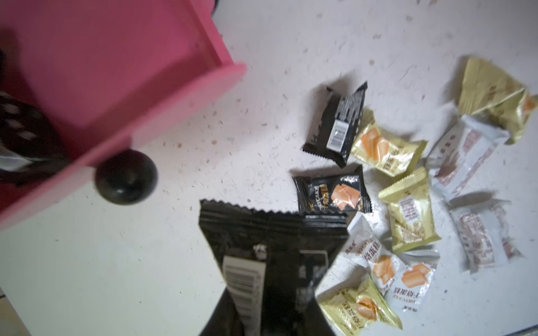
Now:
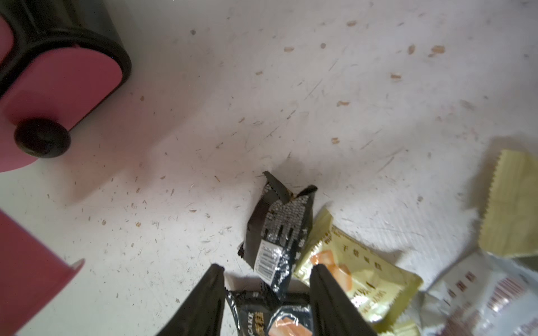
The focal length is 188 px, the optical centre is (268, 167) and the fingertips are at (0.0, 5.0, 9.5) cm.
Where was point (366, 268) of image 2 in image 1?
[396, 138]
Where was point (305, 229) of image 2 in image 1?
[361, 113]
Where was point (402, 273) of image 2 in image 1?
[415, 142]
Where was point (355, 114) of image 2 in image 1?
[384, 43]
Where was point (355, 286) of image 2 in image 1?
[390, 149]
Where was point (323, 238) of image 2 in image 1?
[370, 121]
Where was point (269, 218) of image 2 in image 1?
[341, 104]
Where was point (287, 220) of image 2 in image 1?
[352, 104]
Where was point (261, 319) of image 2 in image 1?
[325, 188]
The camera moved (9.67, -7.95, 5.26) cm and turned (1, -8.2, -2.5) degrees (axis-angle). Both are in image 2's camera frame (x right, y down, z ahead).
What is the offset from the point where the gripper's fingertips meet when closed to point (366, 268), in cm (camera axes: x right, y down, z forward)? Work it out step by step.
Match in image 1: (396, 138)
Lens distortion: small, but non-square pixels can throw off triangulation
Depth: about 12.2 cm
Right of the camera: about 6.4 cm
Down from the camera: about 6.2 cm
Offset = (right, down, depth) - fingertips = (6.4, 6.2, 12.2) - (0.0, 5.0, 9.5) = (6.4, 1.2, 2.7) cm
Would closing now pinch that exact spot? no
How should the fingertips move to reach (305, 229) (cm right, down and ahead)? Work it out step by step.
Match in image 1: (361, 113)
Lens distortion: small, but non-square pixels can throw off triangulation
Depth: about 12.1 cm
Right of the camera: about 2.4 cm
Down from the camera: about 3.8 cm
Offset = (right, down, depth) - fingertips = (2.4, 3.8, 12.1) - (0.0, 5.0, 9.5) = (2.4, -1.2, 2.6) cm
Would closing now pinch that exact spot? no
